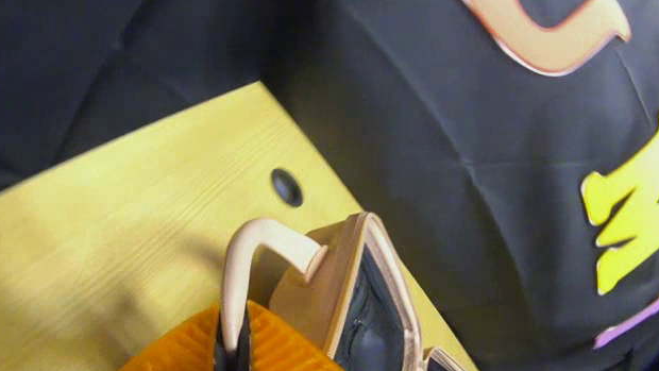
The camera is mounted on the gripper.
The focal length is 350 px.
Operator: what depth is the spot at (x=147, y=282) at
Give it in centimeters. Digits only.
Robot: 20.1
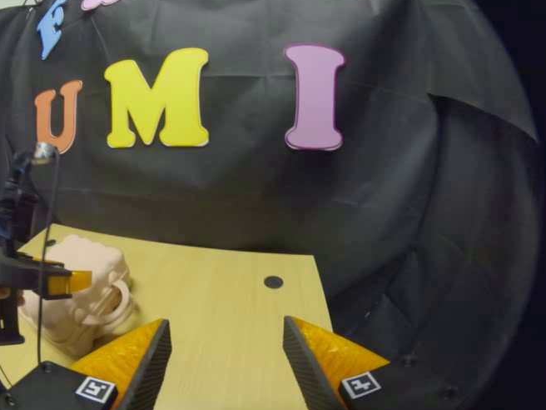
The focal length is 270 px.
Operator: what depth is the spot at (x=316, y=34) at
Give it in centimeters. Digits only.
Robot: 54.2
